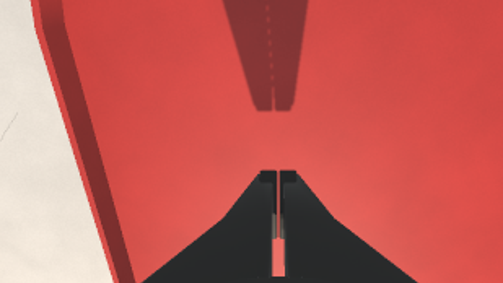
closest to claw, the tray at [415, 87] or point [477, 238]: The tray.
